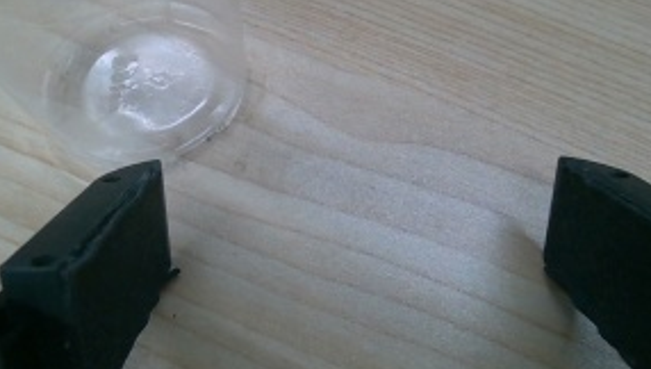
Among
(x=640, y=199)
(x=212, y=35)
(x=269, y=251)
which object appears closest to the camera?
(x=640, y=199)

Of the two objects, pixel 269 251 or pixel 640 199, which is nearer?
pixel 640 199

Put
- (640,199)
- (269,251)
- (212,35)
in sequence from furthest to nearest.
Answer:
(212,35)
(269,251)
(640,199)

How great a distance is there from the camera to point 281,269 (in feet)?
0.336

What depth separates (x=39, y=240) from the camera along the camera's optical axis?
62 mm

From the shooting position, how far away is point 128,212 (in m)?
0.072

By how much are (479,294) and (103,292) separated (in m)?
0.071

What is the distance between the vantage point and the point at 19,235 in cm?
10.3

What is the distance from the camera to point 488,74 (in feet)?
0.411

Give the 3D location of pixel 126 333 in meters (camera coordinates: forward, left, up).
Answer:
(0.072, 0.029, -0.021)

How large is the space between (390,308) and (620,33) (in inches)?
3.89

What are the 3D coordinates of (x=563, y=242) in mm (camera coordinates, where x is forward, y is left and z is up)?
(86, -40, -10)

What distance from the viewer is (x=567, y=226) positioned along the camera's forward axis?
8.5cm

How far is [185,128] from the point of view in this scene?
0.376ft

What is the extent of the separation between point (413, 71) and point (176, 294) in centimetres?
7.7

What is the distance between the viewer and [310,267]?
0.103 metres

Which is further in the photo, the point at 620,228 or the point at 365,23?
the point at 365,23

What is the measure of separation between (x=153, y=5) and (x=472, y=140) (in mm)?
91

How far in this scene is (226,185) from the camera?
0.110 metres

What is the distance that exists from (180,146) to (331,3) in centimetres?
5.9

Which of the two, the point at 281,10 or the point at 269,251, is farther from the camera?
the point at 281,10

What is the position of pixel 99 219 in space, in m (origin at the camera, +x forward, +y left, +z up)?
(0.066, 0.031, -0.005)

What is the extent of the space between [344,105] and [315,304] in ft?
0.157
